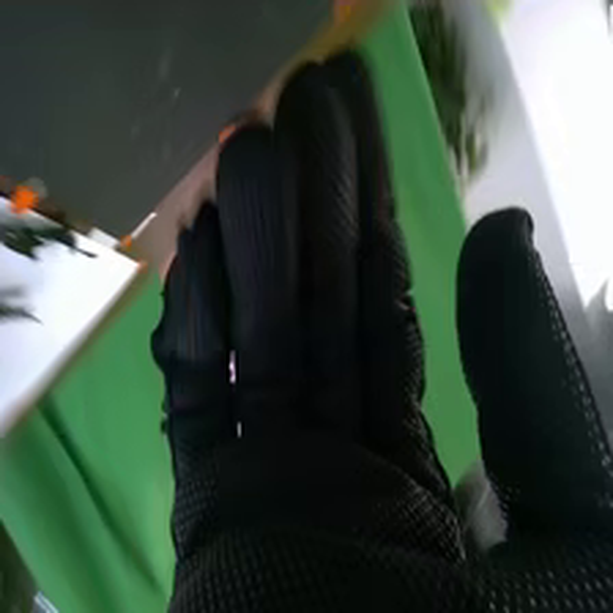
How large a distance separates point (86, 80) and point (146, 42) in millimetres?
32

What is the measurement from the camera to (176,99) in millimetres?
213

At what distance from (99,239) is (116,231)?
0.55 inches

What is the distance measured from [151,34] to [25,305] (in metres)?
0.15

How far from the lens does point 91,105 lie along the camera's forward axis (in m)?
0.16

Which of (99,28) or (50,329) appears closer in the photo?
(99,28)

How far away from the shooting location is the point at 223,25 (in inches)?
8.13

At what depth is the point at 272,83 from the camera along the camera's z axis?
31.4cm

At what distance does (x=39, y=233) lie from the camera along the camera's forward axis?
0.19 meters

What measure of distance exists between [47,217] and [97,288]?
114mm

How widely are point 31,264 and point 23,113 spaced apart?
8.7cm

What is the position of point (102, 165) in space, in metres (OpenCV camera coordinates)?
(-0.131, -0.049, 0.194)

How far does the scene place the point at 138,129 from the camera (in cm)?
20.1

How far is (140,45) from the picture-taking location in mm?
165

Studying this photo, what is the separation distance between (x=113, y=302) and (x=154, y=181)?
0.13m

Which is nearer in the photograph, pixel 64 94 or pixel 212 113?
pixel 64 94

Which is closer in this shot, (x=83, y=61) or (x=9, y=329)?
(x=83, y=61)

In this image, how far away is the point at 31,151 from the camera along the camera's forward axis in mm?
151

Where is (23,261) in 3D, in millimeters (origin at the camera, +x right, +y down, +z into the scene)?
(-179, -15, 192)

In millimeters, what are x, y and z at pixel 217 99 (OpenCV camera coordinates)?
(-76, -95, 253)

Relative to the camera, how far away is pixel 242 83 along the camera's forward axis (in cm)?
27.1
